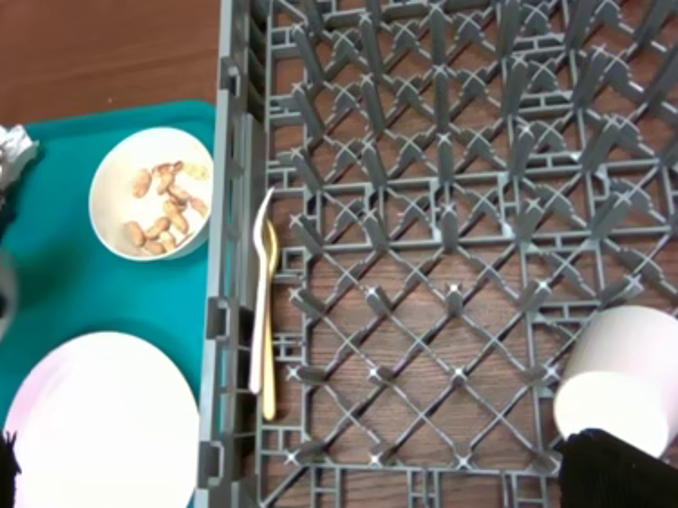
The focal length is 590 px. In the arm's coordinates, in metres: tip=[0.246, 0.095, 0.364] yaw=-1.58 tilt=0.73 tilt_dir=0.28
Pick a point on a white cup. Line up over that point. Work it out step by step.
White cup: at (635, 380)
Going straight down, the gripper lands at: (408, 414)
Offset right in the image ≈ 0.124 m
Offset up in the image ≈ 0.020 m
Image right, in the arm's axes = (cos(yaw), sin(yaw)) = (cos(-1.58), sin(-1.58)) = (-0.009, -1.000)
Image up, in the arm's axes = (-sin(yaw), cos(yaw)) = (1.000, -0.009)
Move = offset right × image right + offset up × image up = 0.124 × (-0.009, -1.000) + 0.020 × (1.000, -0.009) = (0.019, -0.124) m
New position = tip + move = (0.246, 0.095) + (0.019, -0.124) = (0.265, -0.029) m
Length of the move = √(0.019² + (-0.124)²) = 0.125 m
Lined up to begin with (within 0.02 m)? 0.125 ≥ 0.02, so no
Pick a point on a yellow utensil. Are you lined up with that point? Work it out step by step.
Yellow utensil: at (270, 355)
Going straight down, the gripper lands at: (408, 414)
Offset right in the image ≈ -0.102 m
Offset up in the image ≈ 0.043 m
Image right, in the arm's axes = (cos(yaw), sin(yaw)) = (cos(-1.58), sin(-1.58)) = (-0.009, -1.000)
Image up, in the arm's axes = (-sin(yaw), cos(yaw)) = (1.000, -0.009)
Move = offset right × image right + offset up × image up = -0.102 × (-0.009, -1.000) + 0.043 × (1.000, -0.009) = (0.044, 0.102) m
New position = tip + move = (0.246, 0.095) + (0.044, 0.102) = (0.290, 0.197) m
Length of the move = √(0.044² + 0.102²) = 0.111 m
Lined up (within 0.02 m)? 0.111 ≥ 0.02, so no
